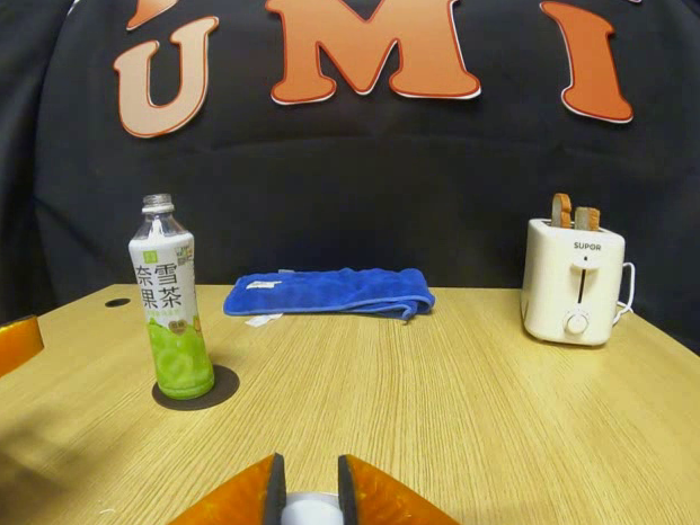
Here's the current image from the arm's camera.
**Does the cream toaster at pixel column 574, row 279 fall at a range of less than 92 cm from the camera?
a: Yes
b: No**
a

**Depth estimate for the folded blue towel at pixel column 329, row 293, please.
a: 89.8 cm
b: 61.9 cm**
b

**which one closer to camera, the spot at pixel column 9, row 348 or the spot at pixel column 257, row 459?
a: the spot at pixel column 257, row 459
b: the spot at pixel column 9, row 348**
b

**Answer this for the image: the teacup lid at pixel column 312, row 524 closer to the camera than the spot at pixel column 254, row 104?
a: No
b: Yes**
b

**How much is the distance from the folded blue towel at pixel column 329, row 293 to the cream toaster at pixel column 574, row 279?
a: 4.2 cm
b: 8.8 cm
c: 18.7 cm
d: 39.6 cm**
d

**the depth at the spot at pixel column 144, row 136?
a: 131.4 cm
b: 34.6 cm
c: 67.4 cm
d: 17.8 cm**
c

